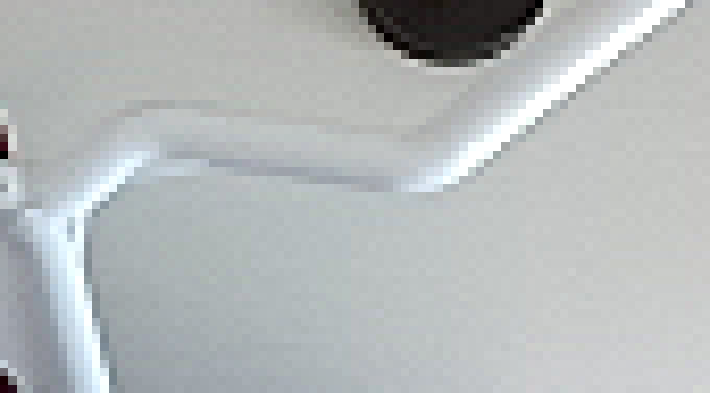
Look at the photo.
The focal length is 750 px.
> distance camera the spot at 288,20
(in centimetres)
17.3 centimeters
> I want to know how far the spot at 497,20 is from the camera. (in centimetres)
18.2 centimeters
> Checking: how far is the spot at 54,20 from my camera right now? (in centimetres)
16.1 centimeters
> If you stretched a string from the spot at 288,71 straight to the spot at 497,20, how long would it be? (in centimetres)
4.9 centimeters
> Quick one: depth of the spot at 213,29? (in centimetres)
16.9 centimeters
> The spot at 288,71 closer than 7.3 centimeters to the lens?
No
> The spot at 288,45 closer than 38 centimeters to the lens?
Yes
